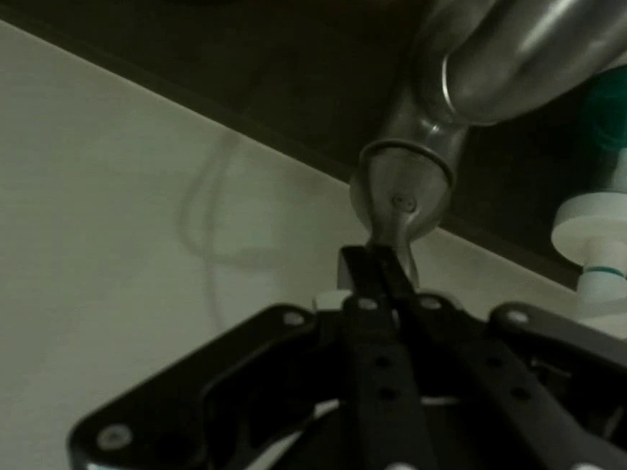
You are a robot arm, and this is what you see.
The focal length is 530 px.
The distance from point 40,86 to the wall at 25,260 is 5 inches.
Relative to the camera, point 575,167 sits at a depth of 14 inches.
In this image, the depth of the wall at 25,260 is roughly 13 inches.
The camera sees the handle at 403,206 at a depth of 10 inches.
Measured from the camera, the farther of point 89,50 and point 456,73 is point 89,50.
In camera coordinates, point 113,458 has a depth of 3 inches.
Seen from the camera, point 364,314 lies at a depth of 5 inches.
